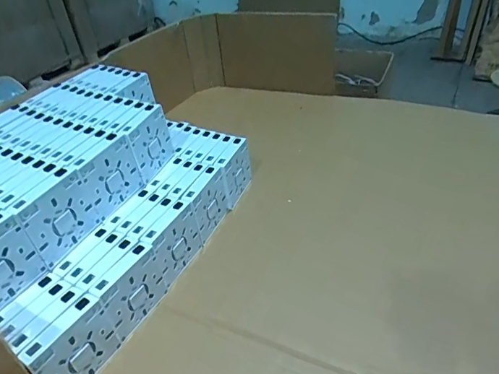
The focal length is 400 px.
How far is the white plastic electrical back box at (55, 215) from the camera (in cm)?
47.4
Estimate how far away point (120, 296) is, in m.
0.472
